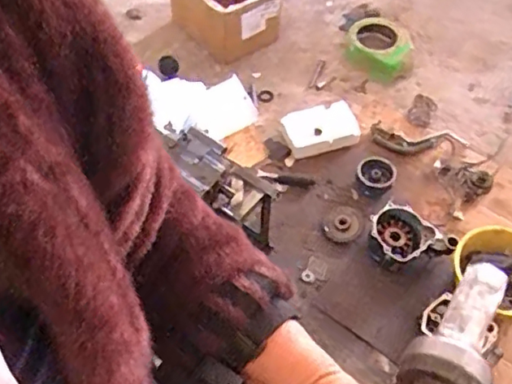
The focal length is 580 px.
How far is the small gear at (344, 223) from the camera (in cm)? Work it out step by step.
Opposite edges: (321, 225), (363, 225)
Actual size ~ 11.8 cm
Size in the image = 363 - 321 = 42 px
Distance from the camera = focal length * actual size / size in the image = 580 * 11.8 / 42 = 163.0 cm
